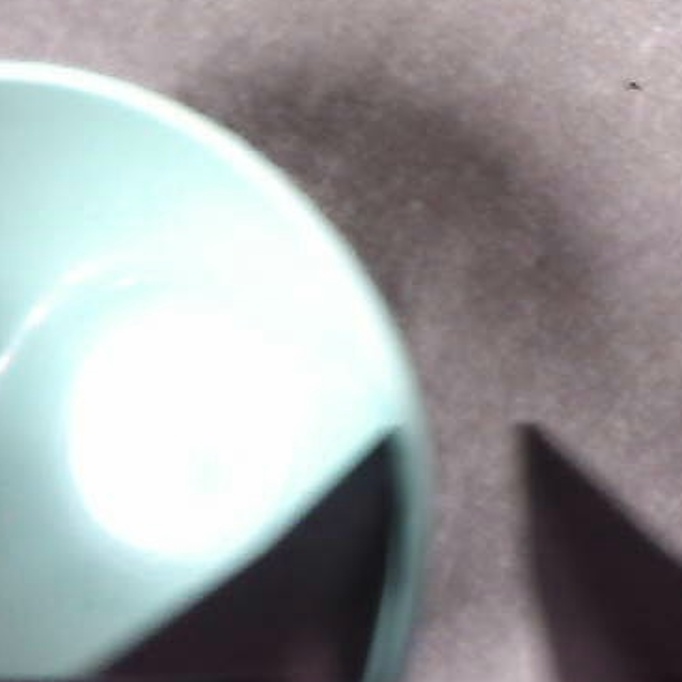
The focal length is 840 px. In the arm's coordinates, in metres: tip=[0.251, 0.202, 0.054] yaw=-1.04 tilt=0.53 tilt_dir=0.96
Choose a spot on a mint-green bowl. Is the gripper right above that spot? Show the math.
Mint-green bowl: pixel (125, 356)
Spot straight below the gripper: (498, 434)
Offset right in the picture ≈ -0.072 m
Offset up in the picture ≈ 0.013 m
Picture right, in the arm's axes = (cos(yaw), sin(yaw)) = (cos(-1.04), sin(-1.04)) = (0.506, -0.862)
Picture up, in the arm's axes = (-sin(yaw), cos(yaw)) = (0.862, 0.506)
Move = offset right × picture right + offset up × picture up = -0.072 × (0.506, -0.862) + 0.013 × (0.862, 0.506) = (-0.025, 0.069) m
Goal = tip + move = (0.251, 0.202) + (-0.025, 0.069) = (0.226, 0.271) m
Distance to move = √((-0.025)² + 0.069²) = 0.073 m
Lined up (within 0.02 m)? 0.073 ≥ 0.02, so no
